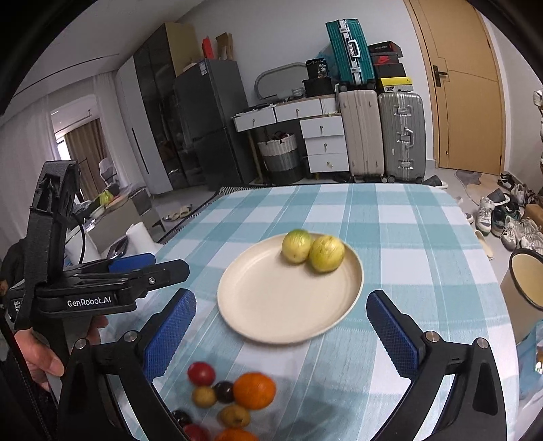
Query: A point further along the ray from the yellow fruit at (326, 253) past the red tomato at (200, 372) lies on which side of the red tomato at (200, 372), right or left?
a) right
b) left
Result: b
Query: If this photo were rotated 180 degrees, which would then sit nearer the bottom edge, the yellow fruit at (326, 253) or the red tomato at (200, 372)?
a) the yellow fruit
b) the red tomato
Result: a
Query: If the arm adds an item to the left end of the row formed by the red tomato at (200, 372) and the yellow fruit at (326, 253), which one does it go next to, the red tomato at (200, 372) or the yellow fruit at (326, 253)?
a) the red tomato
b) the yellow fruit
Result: a
